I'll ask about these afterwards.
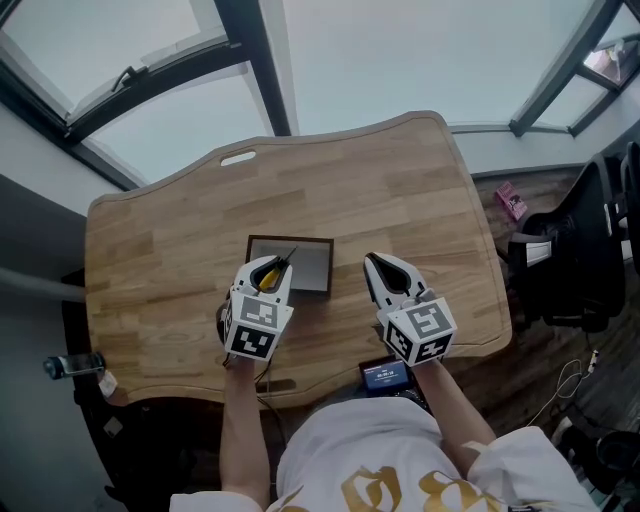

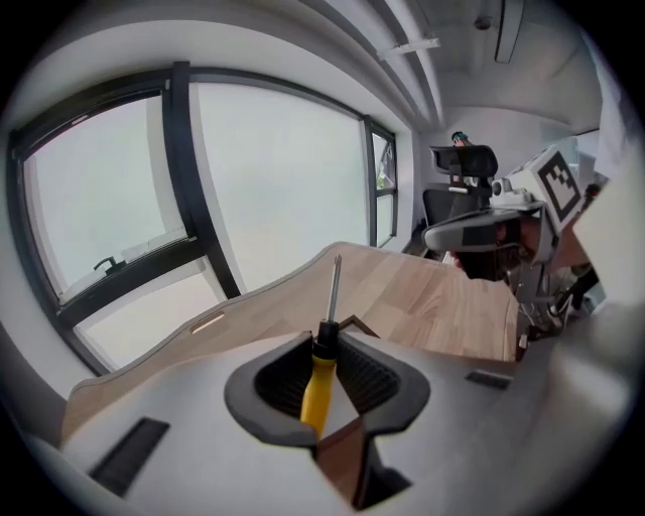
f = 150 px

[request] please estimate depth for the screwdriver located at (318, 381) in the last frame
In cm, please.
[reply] around 9.4 centimeters
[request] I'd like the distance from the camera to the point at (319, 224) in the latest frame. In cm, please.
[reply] around 125.8 centimeters
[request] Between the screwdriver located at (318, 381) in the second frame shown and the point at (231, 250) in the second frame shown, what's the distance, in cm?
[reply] around 85.3 centimeters
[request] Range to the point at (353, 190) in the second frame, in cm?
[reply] around 150.7 centimeters
